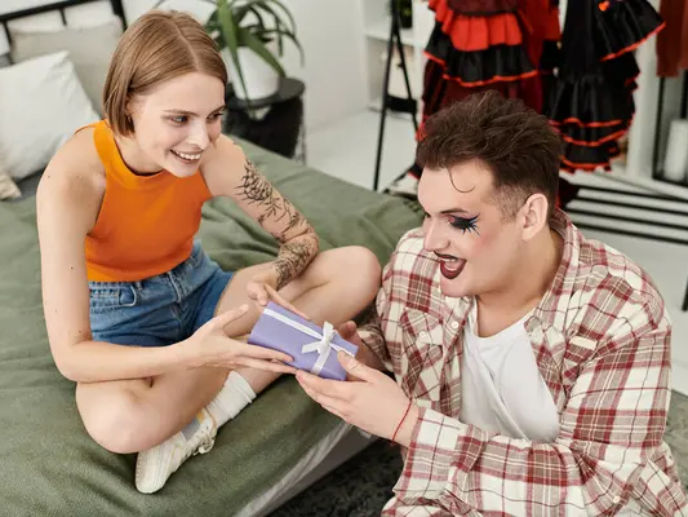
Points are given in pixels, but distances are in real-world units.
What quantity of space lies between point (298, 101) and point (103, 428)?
1907mm

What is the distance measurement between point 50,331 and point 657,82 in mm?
2222

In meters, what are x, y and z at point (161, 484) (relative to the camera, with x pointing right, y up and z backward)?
(-0.31, -0.38, -1.32)

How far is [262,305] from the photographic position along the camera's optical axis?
1388 millimetres

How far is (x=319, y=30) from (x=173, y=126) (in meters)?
2.40

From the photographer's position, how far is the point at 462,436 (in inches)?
45.6

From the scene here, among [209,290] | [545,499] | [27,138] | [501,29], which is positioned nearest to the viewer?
[545,499]

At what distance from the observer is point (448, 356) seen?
133 centimetres

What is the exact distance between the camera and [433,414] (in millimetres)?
1177

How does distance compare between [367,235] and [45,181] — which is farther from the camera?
[367,235]

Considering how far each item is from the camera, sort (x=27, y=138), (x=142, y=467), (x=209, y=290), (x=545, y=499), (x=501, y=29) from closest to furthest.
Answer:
(x=545, y=499) → (x=142, y=467) → (x=209, y=290) → (x=501, y=29) → (x=27, y=138)

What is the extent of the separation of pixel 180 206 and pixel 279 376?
383 mm

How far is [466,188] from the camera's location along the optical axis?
1.17m

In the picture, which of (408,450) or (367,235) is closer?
(408,450)

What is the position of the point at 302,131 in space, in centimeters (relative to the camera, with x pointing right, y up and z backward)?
(-17, 51, -317)

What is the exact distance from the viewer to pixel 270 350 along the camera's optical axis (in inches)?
48.6

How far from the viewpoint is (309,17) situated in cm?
349

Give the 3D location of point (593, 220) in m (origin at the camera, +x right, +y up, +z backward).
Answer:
(0.85, 0.13, -2.69)

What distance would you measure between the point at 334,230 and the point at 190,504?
0.81 m

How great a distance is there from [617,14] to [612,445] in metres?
1.27

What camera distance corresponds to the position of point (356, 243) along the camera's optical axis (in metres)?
1.87

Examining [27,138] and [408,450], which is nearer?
[408,450]

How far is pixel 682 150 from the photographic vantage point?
9.02 feet
